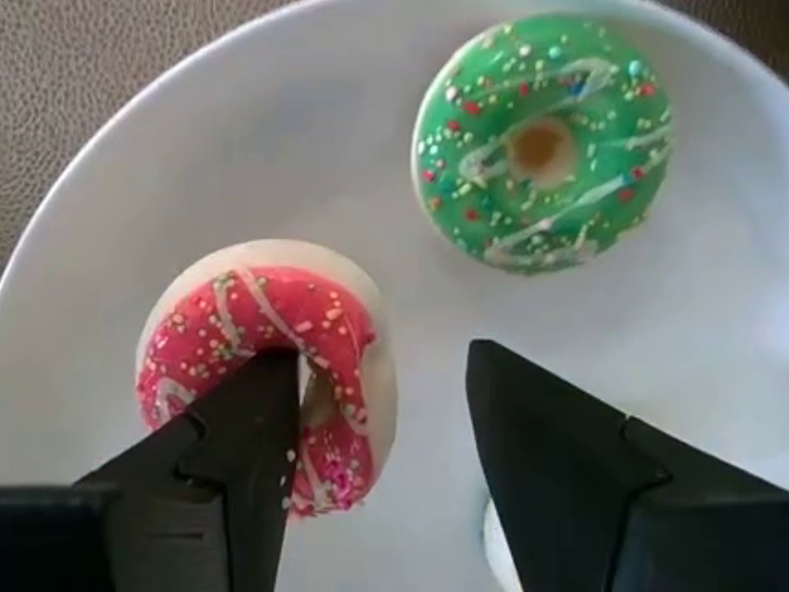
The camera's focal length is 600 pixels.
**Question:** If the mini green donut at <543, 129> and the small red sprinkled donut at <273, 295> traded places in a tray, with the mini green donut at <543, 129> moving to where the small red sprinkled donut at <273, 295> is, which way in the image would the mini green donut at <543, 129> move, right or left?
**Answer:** left

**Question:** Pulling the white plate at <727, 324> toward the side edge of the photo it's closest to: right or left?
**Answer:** right

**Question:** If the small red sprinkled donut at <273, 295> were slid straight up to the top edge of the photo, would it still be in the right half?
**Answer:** no

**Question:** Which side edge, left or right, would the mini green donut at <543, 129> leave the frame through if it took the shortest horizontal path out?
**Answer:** right

